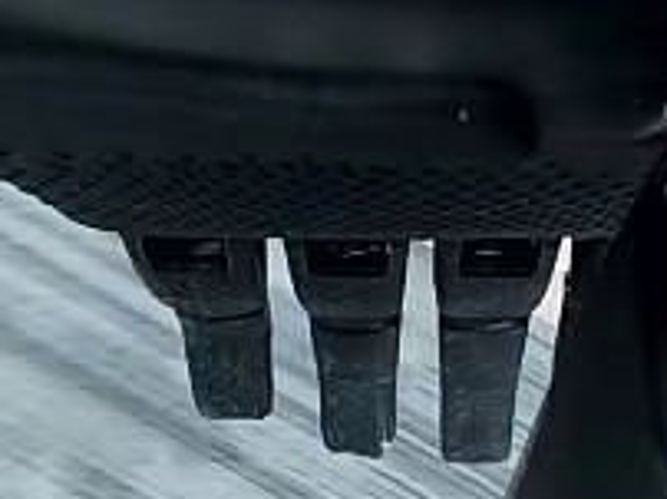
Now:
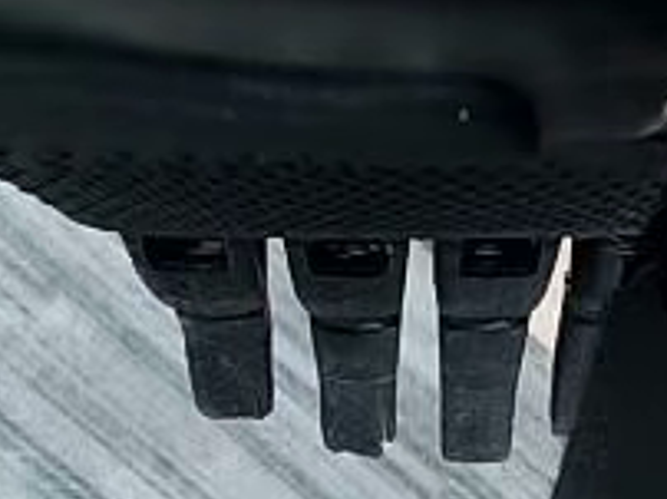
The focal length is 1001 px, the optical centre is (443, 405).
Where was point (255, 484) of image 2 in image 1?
[199, 477]
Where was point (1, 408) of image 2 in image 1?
out of view
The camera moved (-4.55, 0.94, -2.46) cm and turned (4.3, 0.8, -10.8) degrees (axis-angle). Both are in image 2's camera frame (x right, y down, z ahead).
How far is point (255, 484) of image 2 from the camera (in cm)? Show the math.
In image 1: (199, 477)
Lens distortion: small
Corrected for the turn = (199, 477) rotated by (-4.3, -0.8, 10.8) degrees = (166, 504)
Disparity in x = 166 - 255 = -89 px
Pixels from centre = 166 - 443 = -277 px
Depth = (focal length · move right - pixels from centre · move ahead) / disparity = (1001 · (-4.55) - (-277) · (-2.46)) / (-89) = (-4554.55 - 681.42) / (-89) = -5235.97 / (-89) = 58.8 cm
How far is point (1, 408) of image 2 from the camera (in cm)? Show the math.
In image 1: out of view, so can't triangulate
Depth by eye ≈ 54.3 cm
